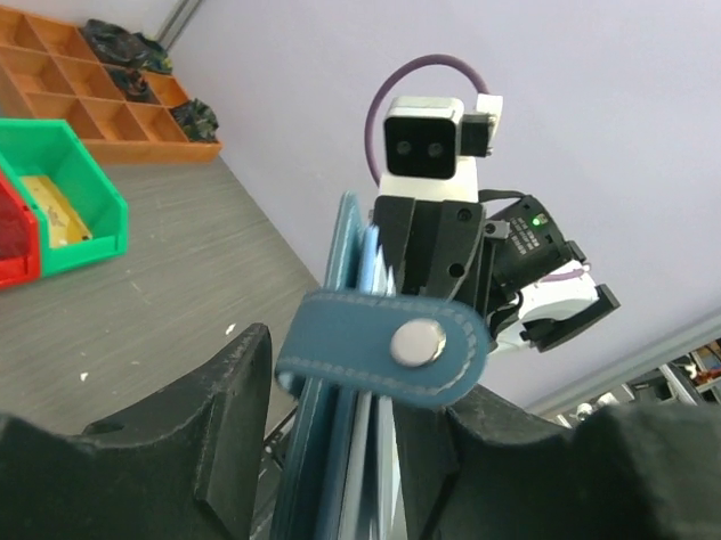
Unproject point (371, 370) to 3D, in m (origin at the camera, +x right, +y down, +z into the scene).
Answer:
(0.002, 0.019, 0.094)

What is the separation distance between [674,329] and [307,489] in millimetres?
860

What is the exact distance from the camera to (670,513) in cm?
3.1

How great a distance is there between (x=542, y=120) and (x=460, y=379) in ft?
2.614

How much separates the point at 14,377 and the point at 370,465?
0.489m

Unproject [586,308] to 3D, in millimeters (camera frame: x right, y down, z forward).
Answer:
(253, 43, 563)

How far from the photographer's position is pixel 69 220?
1.988 ft

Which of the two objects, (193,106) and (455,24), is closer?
(455,24)

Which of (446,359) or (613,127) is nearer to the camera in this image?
(446,359)

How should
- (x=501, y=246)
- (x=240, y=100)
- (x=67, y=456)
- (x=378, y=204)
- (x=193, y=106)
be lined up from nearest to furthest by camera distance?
(x=67, y=456)
(x=378, y=204)
(x=501, y=246)
(x=193, y=106)
(x=240, y=100)

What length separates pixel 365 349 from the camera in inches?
3.81

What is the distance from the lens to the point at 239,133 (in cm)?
97.8

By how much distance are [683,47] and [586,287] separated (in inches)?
16.80

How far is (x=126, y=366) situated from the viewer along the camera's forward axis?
56.2 centimetres

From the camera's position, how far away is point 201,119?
86.9 cm

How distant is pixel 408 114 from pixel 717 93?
2.175 ft

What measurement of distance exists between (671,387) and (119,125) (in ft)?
3.522

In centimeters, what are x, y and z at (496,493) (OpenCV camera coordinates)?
(1.5, 2.5, 5.5)

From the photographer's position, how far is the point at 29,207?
0.494m

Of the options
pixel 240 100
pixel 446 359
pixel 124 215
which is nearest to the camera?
pixel 446 359

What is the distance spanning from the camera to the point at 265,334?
131 millimetres

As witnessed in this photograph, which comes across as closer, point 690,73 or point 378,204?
point 378,204

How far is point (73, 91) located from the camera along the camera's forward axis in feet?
2.301
